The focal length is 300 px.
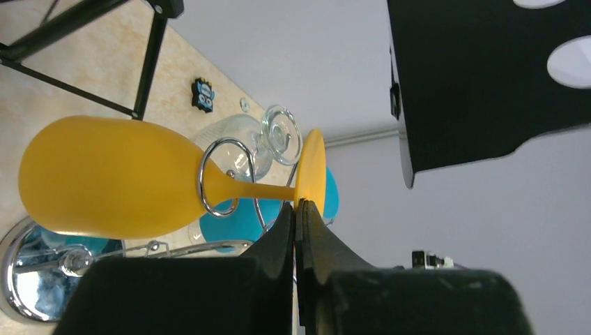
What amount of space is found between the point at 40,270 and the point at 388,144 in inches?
37.62

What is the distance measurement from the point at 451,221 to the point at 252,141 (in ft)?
2.679

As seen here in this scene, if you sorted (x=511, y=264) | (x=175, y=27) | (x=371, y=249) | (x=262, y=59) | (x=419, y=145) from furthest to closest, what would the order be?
(x=371, y=249), (x=511, y=264), (x=262, y=59), (x=175, y=27), (x=419, y=145)

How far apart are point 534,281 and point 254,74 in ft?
2.940

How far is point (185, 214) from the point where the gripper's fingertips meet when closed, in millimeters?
58

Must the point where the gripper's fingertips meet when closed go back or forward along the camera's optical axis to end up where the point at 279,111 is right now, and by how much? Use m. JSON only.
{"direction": "forward", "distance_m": 0.129}

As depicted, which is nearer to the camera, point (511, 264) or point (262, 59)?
point (262, 59)

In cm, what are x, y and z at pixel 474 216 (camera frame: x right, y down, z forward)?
(50.7, 14.1, 86.9)

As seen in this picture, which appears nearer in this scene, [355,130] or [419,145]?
[419,145]

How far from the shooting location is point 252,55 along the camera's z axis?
0.716 meters

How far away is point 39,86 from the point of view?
15.50 inches

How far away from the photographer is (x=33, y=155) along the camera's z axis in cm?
13.7

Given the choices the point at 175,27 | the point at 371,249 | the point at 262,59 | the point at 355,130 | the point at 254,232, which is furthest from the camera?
the point at 355,130

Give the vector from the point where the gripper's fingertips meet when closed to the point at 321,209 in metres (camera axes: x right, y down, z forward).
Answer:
(0.012, 0.005, 0.028)

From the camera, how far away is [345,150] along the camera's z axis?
1.119 m

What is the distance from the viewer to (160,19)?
28.0cm

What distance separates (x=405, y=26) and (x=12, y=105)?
0.460m

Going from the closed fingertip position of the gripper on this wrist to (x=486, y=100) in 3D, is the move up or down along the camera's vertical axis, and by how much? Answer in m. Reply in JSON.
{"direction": "up", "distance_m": 0.045}

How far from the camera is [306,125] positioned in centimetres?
103.9

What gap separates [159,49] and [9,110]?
8.73 inches

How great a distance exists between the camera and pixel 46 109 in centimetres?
39.6

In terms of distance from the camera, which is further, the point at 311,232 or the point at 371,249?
the point at 371,249

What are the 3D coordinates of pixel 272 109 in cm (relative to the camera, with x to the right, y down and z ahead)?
(-2.5, -5.2, 27.1)

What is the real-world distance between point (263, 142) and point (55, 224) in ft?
0.515

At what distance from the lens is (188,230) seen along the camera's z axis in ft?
1.933

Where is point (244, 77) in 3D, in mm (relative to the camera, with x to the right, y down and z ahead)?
(-148, -237, 789)

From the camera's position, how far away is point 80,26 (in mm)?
299
